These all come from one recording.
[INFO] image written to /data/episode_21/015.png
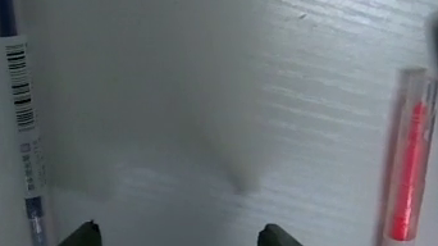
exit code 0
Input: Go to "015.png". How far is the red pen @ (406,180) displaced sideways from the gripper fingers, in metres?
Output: 0.071 to the right
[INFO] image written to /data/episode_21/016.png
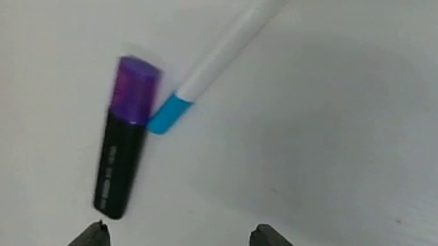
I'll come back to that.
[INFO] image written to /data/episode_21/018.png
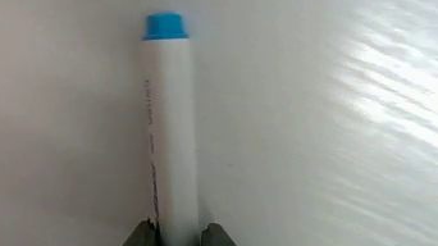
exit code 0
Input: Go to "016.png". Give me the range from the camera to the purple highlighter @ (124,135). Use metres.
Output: 0.296
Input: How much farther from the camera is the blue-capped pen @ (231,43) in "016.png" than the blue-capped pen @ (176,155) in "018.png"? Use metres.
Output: 0.126
